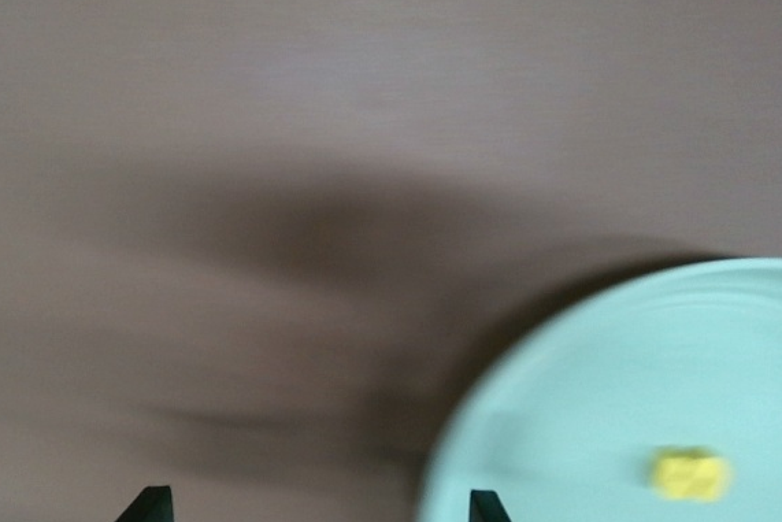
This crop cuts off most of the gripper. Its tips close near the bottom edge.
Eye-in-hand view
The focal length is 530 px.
Prompt: Give me the in-plane correction for aiming the gripper at the green plate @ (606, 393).
Response: 0.101 m to the right, 0.026 m up.

Prompt: Report fingertip-to-yellow letter range.
Response: ~0.140 m.

